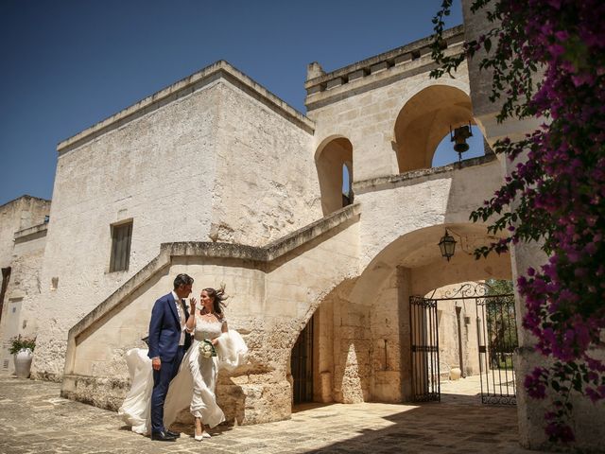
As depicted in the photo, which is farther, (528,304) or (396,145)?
(396,145)

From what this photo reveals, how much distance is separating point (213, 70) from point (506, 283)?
27.5m

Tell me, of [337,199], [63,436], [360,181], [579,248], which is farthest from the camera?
[337,199]

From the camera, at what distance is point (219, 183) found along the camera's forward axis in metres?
8.48

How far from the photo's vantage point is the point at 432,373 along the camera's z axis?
10.4 meters

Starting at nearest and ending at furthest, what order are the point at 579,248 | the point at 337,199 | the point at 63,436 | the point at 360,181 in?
1. the point at 579,248
2. the point at 63,436
3. the point at 360,181
4. the point at 337,199

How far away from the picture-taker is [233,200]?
8.69 meters

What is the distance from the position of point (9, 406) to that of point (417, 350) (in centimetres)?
779

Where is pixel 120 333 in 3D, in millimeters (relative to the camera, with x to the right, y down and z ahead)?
(-2572, 1503, 6676)

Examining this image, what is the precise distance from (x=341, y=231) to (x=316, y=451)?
4.63 meters

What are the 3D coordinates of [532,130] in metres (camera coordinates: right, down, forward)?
(2.66, -1.11, 5.45)

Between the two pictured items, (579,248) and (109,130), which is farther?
(109,130)

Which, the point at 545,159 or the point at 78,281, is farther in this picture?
the point at 78,281

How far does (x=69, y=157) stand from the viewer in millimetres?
12023

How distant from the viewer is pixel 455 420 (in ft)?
23.1

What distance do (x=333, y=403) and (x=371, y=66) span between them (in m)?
7.27

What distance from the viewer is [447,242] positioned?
27.6ft

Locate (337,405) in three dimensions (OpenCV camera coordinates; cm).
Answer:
(69, 348, 922)

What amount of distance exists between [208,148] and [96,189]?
3842 millimetres

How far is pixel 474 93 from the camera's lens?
568 cm

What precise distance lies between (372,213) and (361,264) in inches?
40.1

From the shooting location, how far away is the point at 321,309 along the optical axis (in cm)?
998

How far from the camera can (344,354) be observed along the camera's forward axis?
9680 mm
